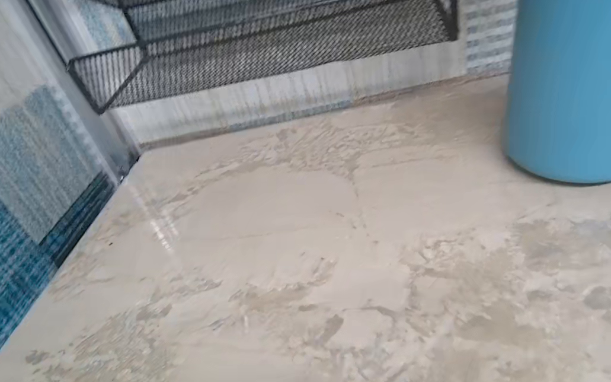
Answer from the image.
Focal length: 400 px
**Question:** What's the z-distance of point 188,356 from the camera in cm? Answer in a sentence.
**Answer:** Along the camera's viewing axis, point 188,356 is 23.7 cm out.

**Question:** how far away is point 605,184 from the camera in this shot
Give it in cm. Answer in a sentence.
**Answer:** From the viewpoint of this photo, point 605,184 is 25.5 cm away.

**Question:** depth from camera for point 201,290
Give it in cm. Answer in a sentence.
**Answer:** From where the picture was taken, point 201,290 is about 28.0 cm away.

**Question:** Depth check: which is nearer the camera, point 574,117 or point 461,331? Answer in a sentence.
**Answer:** Comparing point 574,117 and point 461,331, the smaller distance from the camera belongs to point 461,331.

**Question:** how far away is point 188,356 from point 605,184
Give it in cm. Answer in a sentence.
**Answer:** Between point 605,184 and point 188,356, the distance is 28.8 cm.

